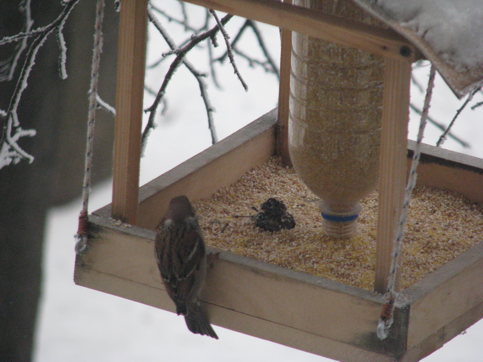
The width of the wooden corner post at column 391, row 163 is 22 mm.
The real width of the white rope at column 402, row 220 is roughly 5 mm.
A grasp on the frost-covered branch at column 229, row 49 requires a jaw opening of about 5 mm.
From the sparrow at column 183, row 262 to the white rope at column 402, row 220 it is 247 mm.
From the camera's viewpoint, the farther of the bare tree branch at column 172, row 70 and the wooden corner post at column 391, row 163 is the bare tree branch.
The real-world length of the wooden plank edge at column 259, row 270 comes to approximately 311 mm.
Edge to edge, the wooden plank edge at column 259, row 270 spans 66 mm.
